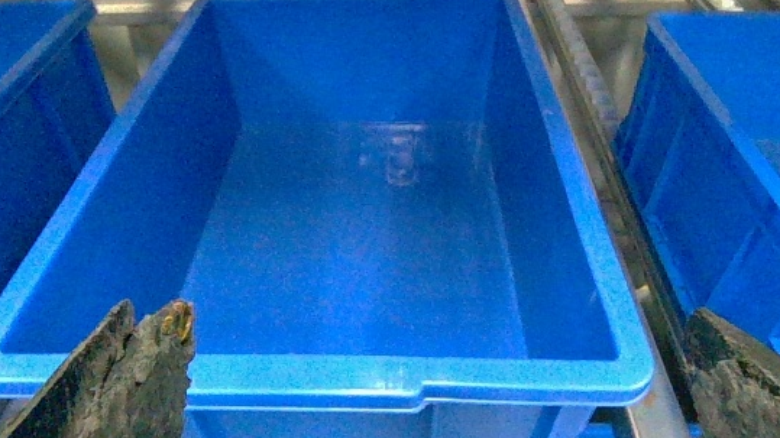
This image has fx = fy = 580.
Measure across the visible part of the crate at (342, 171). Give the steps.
Real size: about 35.4 cm
Edge pixels: (39, 239), (608, 239)
Apparent size = 608 - 39 = 569 px
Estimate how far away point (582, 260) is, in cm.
35.7
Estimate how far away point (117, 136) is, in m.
0.452
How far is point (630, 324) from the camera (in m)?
0.307
